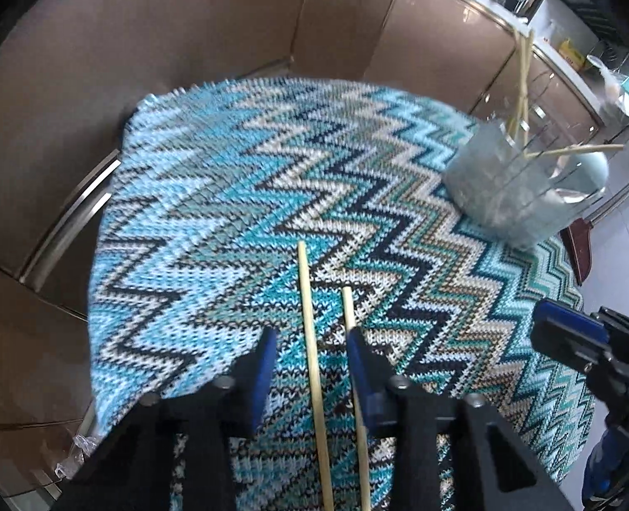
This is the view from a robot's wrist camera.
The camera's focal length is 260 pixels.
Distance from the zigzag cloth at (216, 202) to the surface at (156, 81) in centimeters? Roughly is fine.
roughly 20 centimeters

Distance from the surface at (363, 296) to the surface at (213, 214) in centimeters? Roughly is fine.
roughly 12 centimeters

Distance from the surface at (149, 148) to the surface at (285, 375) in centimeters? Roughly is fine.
roughly 21 centimeters

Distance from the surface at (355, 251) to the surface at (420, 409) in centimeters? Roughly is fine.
roughly 12 centimeters

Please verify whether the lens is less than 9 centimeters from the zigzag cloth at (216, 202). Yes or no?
no

